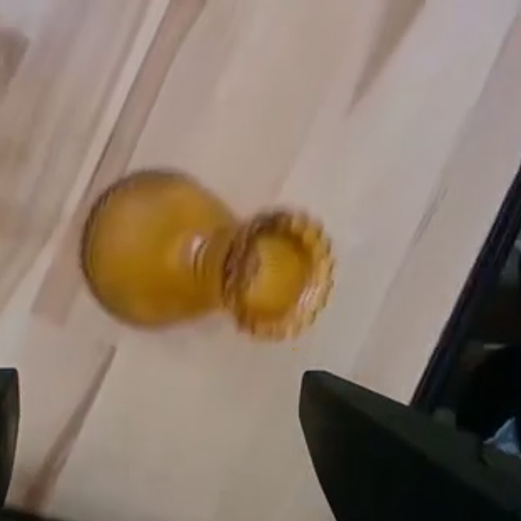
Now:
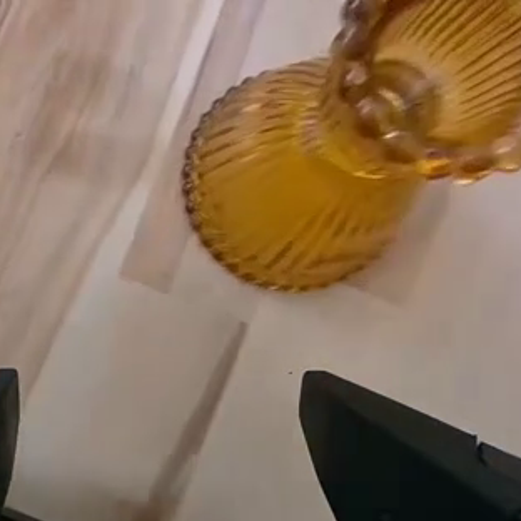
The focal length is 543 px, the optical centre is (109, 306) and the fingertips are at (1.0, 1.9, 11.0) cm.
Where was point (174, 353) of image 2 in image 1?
[65, 369]
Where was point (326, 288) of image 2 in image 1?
[171, 326]
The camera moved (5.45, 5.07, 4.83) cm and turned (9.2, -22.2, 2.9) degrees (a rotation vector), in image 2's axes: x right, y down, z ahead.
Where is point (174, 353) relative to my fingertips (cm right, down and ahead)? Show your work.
In image 1: (65, 369)
Lens distortion: small
Corrected for the turn = (65, 369) rotated by (-9.2, 22.2, -2.9) degrees = (290, 463)
Shift in x = 290 - 174 = 116 px
Pixels from centre = 290 - 109 = 181 px
Depth = (focal length · move right - pixels from centre · move ahead) / shift = (543 · 5.45 - 181 · 4.83) / 116 = (2959.35 - 874.23) / 116 = 2085.12 / 116 = 18.0 cm
Right of the camera = (x - centre x) · depth / focal length = (174 - 109) · 18.0 / 543 = 2.2 cm
Down from the camera = (y - centre y) · depth / focal length = (353 - 306) · 18.0 / 543 = 1.6 cm
Offset = (right, down, depth) - fingertips = (2.2, 1.6, 18.0) - (1.0, 1.9, 11.0) = (1.2, -0.3, 7.0) cm
Between the fingers? no
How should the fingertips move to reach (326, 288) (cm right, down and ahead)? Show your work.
In image 1: (171, 326)
Lens distortion: small
Corrected for the turn = (171, 326) rotated by (-9.2, 22.2, -2.9) degrees = (414, 415)
Shift in y = 415 - 288 = 127 px
Pixels from centre = 415 - 306 = 109 px
Depth = (focal length · move down - pixels from centre · move ahead) / shift = (543 · 5.07 - 109 · 4.83) / 127 = (2753.01 - 526.47) / 127 = 2226.54 / 127 = 17.5 cm
Right of the camera = (x - centre x) · depth / focal length = (326 - 109) · 17.5 / 543 = 7.0 cm
Down from the camera = (y - centre y) · depth / focal length = (288 - 306) · 17.5 / 543 = -0.6 cm
Offset = (right, down, depth) - fingertips = (7.0, -0.6, 17.5) - (1.0, 1.9, 11.0) = (6.0, -2.5, 6.5) cm
Between the fingers? no
